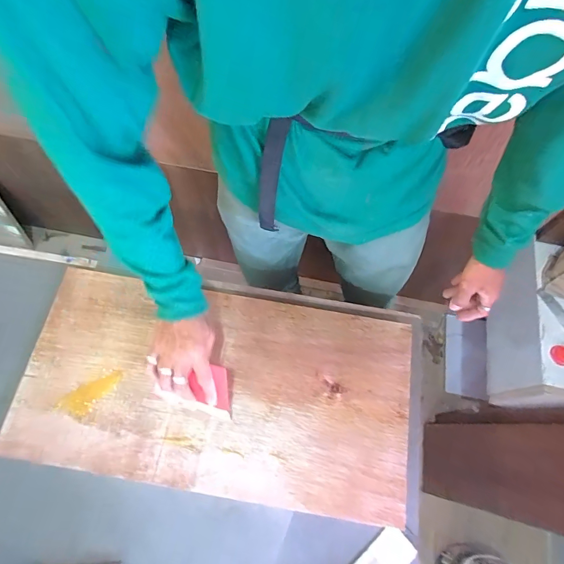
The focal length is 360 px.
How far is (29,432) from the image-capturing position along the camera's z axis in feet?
1.673

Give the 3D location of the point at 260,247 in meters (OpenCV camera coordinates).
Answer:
(-0.038, -0.060, 0.654)

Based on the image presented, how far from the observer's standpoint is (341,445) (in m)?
0.539

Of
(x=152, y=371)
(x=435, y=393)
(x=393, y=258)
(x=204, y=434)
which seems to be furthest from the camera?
(x=435, y=393)

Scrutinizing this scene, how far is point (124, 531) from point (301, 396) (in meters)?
0.330

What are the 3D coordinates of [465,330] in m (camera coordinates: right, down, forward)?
(0.665, 0.180, 1.312)

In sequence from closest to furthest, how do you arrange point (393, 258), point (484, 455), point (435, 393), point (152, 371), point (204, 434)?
point (152, 371), point (204, 434), point (393, 258), point (484, 455), point (435, 393)

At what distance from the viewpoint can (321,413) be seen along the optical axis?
0.554 meters

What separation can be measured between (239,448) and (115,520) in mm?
220

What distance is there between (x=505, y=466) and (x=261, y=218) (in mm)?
1007

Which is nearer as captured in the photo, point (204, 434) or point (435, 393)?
point (204, 434)

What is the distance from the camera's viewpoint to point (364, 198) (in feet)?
1.526

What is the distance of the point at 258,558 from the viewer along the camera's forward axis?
489 millimetres

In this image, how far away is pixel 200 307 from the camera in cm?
48.8

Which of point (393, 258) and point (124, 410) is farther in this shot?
point (393, 258)

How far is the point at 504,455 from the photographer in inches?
40.11

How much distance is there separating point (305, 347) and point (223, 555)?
1.050ft

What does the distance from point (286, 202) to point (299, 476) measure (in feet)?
1.295

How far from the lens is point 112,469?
0.508 metres

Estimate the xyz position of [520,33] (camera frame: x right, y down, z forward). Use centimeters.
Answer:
(14.0, -14.5, 22.1)

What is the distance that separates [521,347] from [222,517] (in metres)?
0.770

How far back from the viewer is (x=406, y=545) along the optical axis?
50.0cm

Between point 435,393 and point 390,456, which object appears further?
point 435,393
